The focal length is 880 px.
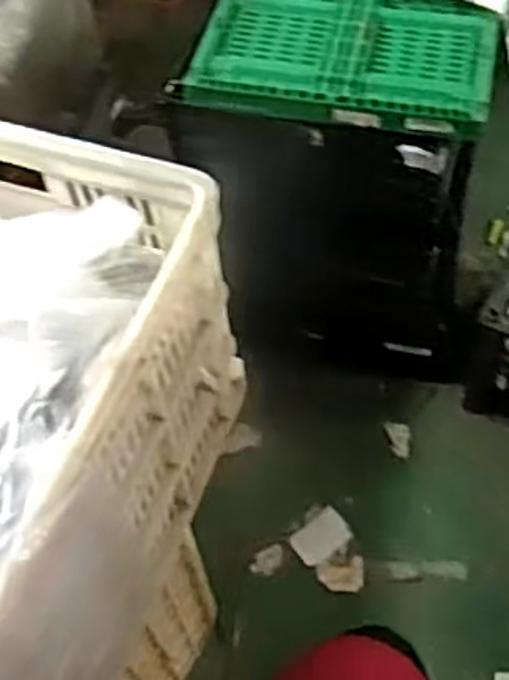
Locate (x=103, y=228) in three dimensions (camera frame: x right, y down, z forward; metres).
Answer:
(-0.120, -0.090, 0.710)

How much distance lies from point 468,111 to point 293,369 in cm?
60.5

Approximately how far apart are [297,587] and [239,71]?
2.666 ft

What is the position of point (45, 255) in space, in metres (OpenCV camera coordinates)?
(-0.164, -0.067, 0.699)

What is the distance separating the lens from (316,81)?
3.790 ft

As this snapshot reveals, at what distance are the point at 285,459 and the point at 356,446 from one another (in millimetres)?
129

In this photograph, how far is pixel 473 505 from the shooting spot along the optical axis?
58.29 inches

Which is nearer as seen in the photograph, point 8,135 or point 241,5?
point 8,135

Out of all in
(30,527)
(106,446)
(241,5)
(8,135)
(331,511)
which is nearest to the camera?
(30,527)

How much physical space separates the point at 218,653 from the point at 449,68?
0.95 metres

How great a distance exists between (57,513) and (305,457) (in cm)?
103.1

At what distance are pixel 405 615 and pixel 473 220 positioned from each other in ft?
2.69

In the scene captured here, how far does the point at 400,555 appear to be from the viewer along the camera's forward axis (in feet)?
4.89

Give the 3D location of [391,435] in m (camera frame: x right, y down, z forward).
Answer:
(0.244, 0.168, 1.563)

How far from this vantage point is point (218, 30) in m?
1.21

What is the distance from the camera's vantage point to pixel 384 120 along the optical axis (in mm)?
1120

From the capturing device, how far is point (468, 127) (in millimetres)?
1109

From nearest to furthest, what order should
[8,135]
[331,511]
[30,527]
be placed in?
[30,527], [8,135], [331,511]

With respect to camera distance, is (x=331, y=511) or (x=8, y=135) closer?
(x=8, y=135)

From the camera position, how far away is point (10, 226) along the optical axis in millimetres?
716

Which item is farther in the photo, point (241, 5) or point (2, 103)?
point (2, 103)

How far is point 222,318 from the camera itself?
0.79 metres

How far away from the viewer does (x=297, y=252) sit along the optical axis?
1.50m
